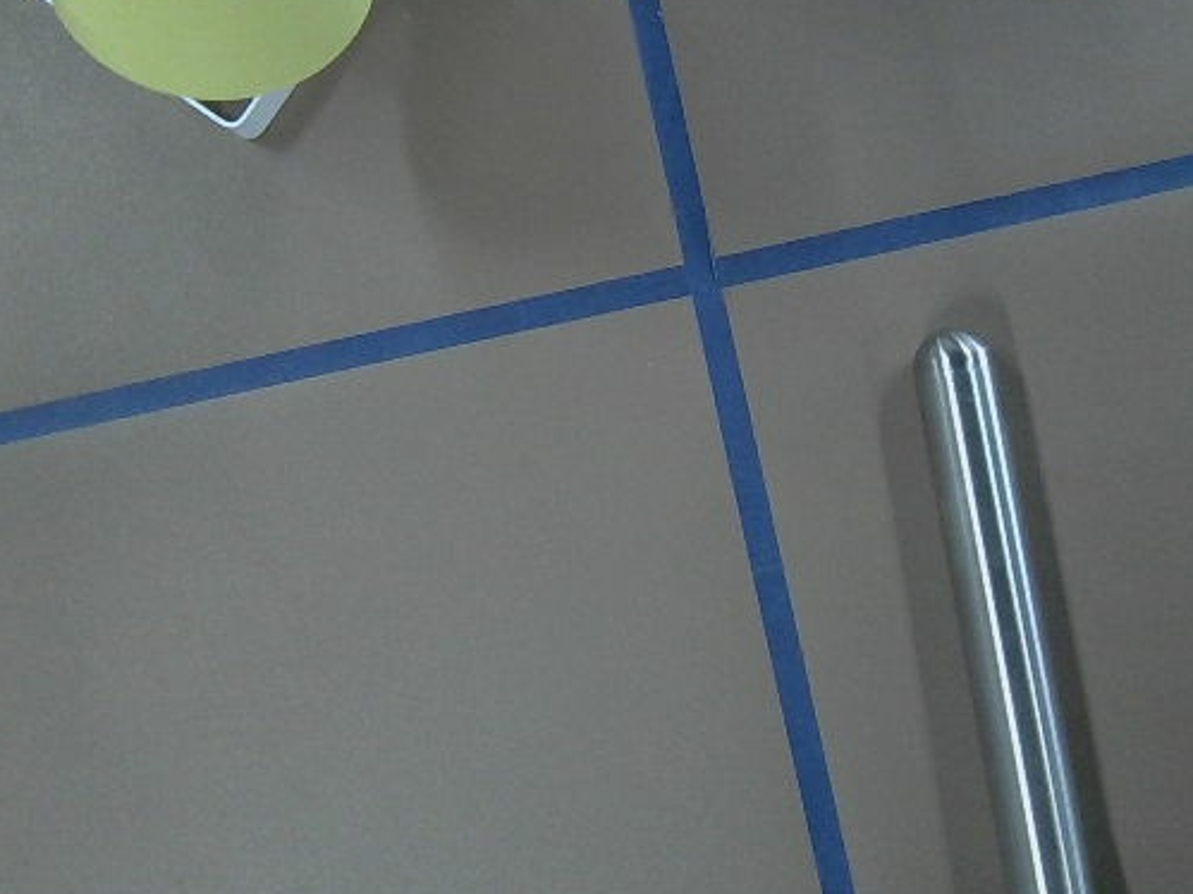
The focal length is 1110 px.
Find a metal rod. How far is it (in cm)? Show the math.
Location: (1026, 756)
Opposite edges: (966, 649), (1044, 635)
Apparent span = sqrt((1044 - 966)^2 + (649 - 635)^2) = 79 px
True span ≈ 2.3 cm
Distance from the camera = focal length * true span / apparent span = 1110 * 2.3 / 79 = 32.3 cm
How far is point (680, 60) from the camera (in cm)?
34.9
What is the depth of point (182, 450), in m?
0.346
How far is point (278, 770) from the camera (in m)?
0.344
